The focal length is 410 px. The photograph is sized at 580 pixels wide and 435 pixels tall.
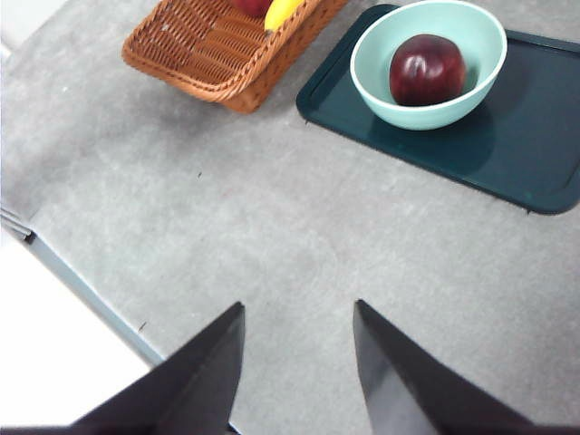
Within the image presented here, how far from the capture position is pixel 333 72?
428mm

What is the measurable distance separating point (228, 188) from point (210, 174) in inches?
1.21

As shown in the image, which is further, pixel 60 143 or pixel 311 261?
pixel 60 143

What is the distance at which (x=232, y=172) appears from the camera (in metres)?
0.41

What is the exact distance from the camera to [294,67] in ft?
1.48

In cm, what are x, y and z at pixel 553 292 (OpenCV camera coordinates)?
(17.2, 5.1, 27.6)

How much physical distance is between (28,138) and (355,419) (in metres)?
0.54

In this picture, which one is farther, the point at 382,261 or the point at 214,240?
the point at 214,240

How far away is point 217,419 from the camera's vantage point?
95 millimetres

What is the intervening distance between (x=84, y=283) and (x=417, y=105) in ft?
1.16

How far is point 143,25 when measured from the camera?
1.536 ft

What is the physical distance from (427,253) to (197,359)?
0.26m

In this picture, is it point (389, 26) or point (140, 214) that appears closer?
point (389, 26)

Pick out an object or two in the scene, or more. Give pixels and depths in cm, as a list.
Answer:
- plum (426, 70): 32.3 cm

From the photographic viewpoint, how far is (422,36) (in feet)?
1.10

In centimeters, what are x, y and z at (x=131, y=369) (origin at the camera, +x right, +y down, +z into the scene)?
(-13.9, 12.8, 34.4)

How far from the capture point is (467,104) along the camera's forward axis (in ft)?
1.01

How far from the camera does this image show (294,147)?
1.317 feet
